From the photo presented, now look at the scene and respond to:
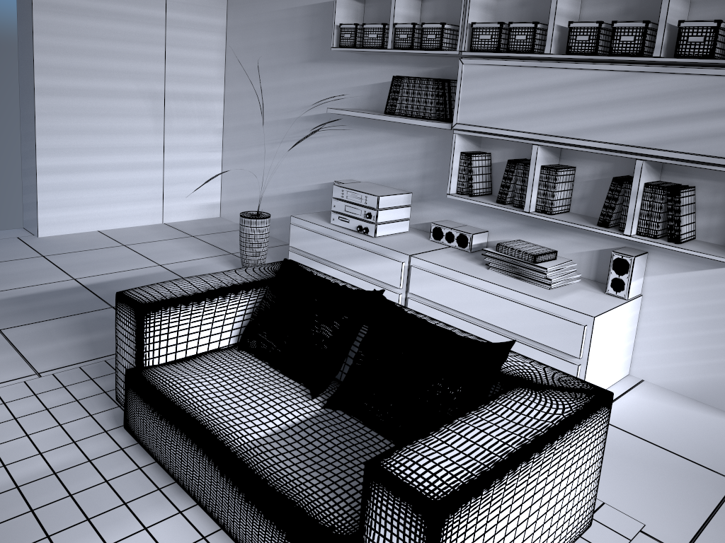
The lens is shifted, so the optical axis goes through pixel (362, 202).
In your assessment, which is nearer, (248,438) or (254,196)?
(248,438)

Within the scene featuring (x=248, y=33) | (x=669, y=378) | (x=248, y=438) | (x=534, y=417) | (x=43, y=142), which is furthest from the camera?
(x=248, y=33)

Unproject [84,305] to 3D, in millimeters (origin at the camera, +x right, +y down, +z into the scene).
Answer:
(-1645, 614, 3694)

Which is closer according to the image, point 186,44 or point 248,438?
point 248,438

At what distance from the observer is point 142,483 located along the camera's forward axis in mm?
2172

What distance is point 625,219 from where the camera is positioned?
305 cm

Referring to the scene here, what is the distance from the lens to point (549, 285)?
3.22m

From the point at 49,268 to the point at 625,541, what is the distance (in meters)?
3.81

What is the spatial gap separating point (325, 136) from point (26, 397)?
289cm

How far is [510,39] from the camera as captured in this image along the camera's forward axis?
3.37 metres

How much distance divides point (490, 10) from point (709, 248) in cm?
179

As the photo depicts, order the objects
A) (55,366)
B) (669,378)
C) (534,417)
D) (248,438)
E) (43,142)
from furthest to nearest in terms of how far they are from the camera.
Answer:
(43,142) > (669,378) > (55,366) > (248,438) > (534,417)

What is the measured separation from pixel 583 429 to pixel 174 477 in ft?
4.32

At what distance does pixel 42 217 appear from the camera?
499cm

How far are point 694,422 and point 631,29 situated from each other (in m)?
1.85

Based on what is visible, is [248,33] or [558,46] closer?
[558,46]

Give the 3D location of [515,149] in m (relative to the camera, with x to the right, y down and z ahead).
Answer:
(0.91, -0.31, 3.72)

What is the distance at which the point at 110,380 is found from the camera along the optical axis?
2.85 meters

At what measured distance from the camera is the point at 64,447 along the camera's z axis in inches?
92.2

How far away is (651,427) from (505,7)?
2.38 metres

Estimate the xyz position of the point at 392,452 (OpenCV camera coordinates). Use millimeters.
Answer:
(74, 617, 1538)

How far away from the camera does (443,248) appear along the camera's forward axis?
3883 mm

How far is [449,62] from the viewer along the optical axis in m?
4.02
